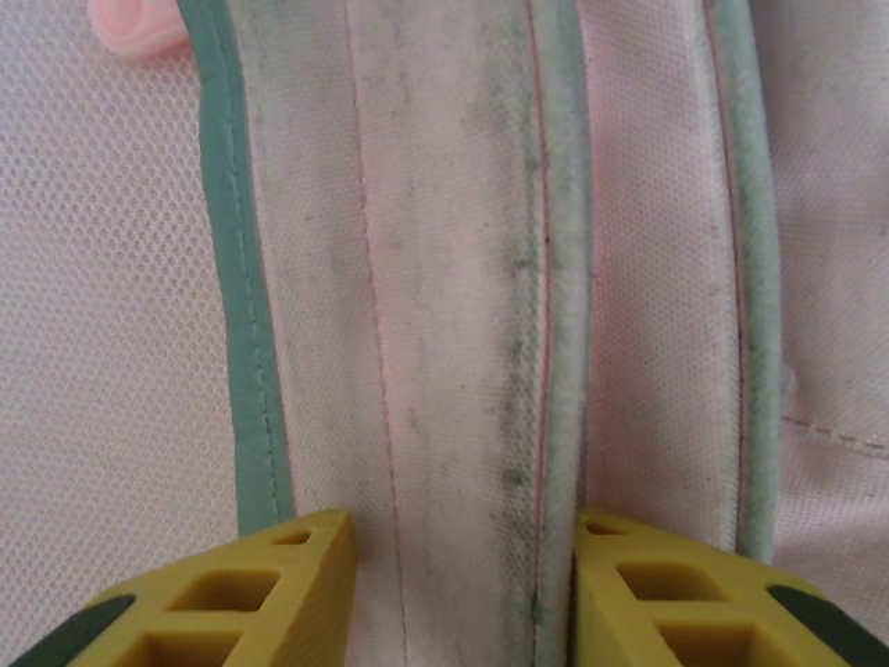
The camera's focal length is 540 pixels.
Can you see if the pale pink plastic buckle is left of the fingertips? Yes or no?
Yes.
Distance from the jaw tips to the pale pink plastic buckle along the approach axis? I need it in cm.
3 cm.
